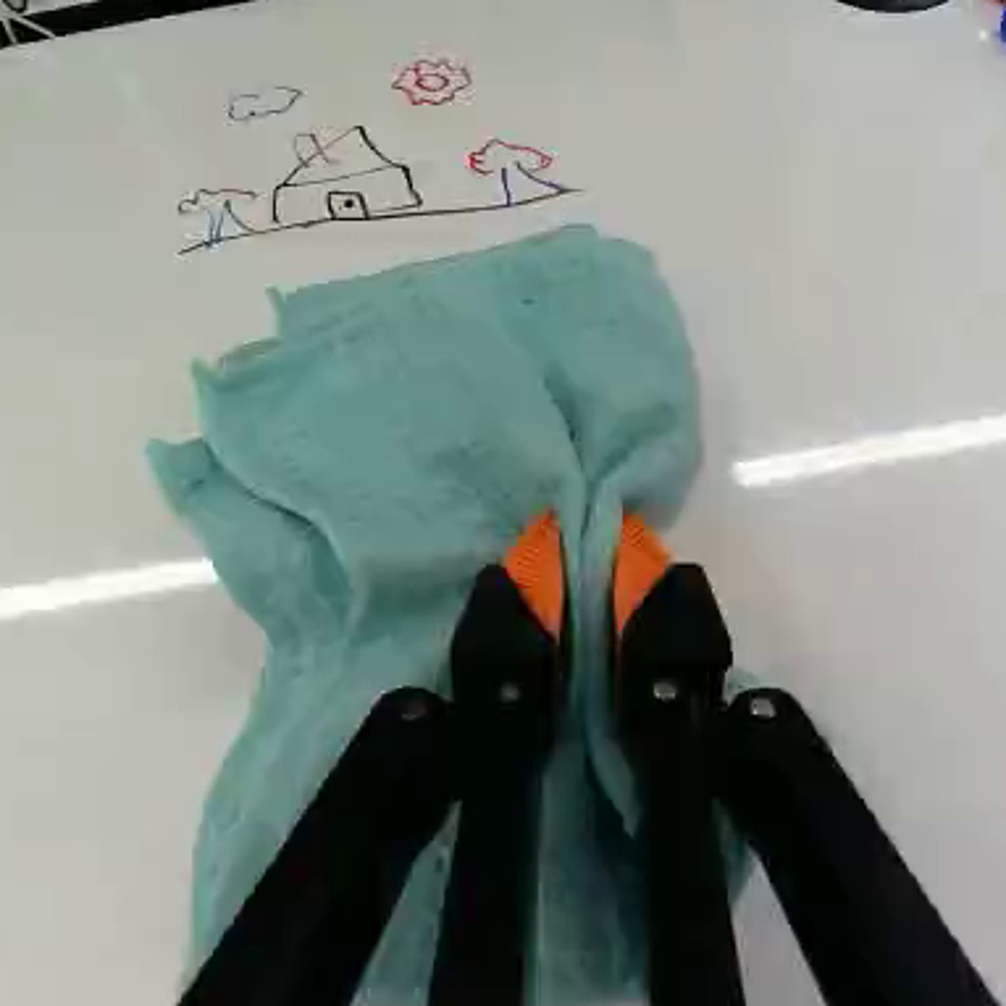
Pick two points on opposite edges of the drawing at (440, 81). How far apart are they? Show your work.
Real size ≈ 4.4 cm
Opposite edges: (395, 81), (471, 81)
Apparent size = 471 − 395 = 76 px
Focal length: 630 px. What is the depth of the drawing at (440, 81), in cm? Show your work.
Distance from the camera = focal length × real size / apparent size = 630 × 4.4 / 76 = 36.5 cm
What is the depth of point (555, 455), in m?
0.203
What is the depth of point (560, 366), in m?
0.226
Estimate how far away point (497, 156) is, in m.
0.321
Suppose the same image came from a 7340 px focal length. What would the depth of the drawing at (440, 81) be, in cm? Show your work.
Distance from the camera = focal length × real size / apparent size = 7340 × 4.4 / 76 = 424.9 cm
